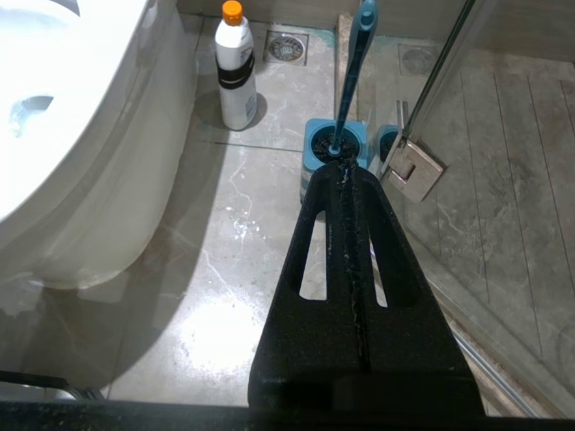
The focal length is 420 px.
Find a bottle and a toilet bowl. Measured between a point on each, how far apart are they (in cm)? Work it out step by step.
Bottle: pixel (234, 38), depth ~ 68.9 cm
Toilet bowl: pixel (40, 62), depth ~ 59.2 cm
Gap in the image plane ~ 27.1 cm
Depth gap = 68.9 - 59.2 = 9.7 cm
Distance = sqrt(gap in the image plane**2 + depth gap**2) = sqrt(27.1**2 + 9.7**2) = 28.8 cm
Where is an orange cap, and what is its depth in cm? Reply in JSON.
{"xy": [231, 8], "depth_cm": 66.9}
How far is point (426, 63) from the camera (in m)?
0.440
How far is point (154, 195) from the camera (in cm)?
73.4
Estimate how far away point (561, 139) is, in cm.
35.2
